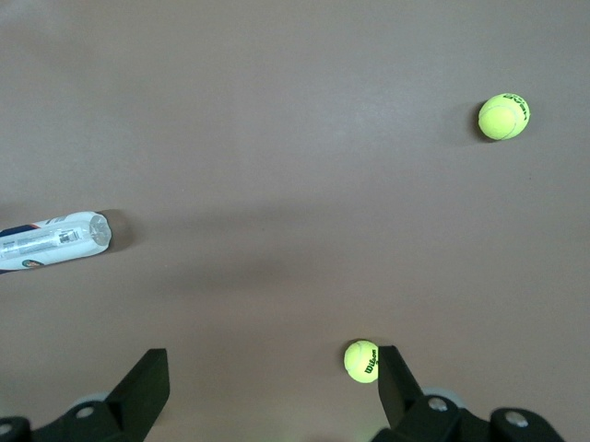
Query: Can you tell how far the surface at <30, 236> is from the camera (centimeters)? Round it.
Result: 57 cm.
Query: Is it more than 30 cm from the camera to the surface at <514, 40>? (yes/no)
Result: Yes.
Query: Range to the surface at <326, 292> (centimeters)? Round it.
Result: 63 cm.
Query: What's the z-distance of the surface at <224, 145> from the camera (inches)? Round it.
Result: 23 in.
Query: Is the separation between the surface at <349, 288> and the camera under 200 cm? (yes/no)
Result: Yes.
